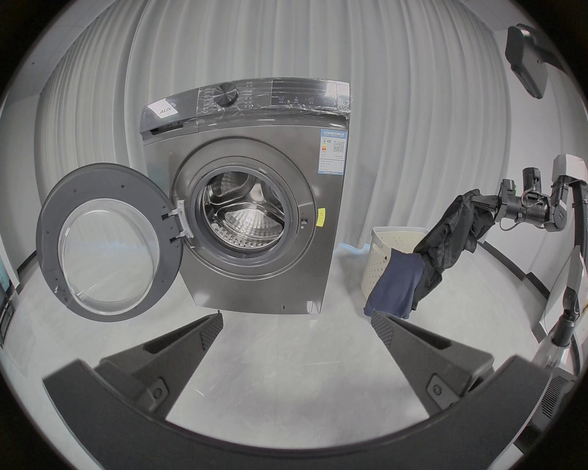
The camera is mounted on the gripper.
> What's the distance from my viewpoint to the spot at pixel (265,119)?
Around 0.32 metres.
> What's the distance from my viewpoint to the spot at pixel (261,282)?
Around 0.57 metres.
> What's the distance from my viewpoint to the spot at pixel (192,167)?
Around 0.38 metres.
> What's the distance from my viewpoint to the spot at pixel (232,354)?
Around 0.51 metres.
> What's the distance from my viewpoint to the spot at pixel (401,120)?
Around 0.74 metres.
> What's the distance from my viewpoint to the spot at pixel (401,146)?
Around 0.81 metres.
